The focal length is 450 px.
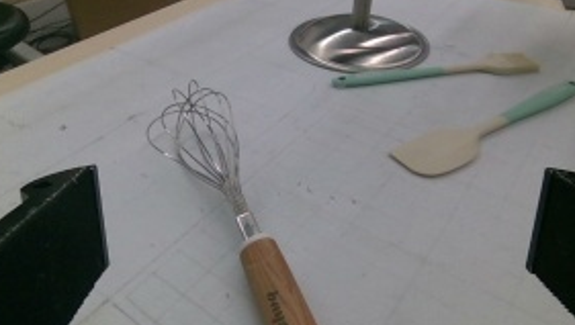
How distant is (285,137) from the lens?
34.8cm

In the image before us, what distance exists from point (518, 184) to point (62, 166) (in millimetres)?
323

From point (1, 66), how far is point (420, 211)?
46.39 inches

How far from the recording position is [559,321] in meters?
0.23

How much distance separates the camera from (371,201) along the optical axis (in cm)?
29.5

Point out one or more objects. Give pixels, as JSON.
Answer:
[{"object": "wires", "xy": [199, 135]}]

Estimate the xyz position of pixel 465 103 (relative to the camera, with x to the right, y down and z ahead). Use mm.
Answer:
(154, -52, 389)

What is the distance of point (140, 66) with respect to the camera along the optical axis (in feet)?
1.44

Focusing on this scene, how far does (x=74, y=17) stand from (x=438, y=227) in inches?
75.05

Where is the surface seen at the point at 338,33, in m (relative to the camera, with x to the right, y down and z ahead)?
(0.055, -0.140, 0.483)

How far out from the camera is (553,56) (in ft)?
1.52

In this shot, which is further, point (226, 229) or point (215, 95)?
point (215, 95)

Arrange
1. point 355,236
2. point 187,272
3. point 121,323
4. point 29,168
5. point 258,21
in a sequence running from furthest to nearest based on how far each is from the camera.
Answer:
point 258,21 > point 29,168 > point 355,236 > point 187,272 > point 121,323

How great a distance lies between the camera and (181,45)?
47.5 centimetres

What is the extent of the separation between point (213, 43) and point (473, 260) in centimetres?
34.3

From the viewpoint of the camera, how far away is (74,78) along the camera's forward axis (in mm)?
419

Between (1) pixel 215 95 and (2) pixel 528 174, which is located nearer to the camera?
(2) pixel 528 174

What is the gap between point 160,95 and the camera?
0.40 m
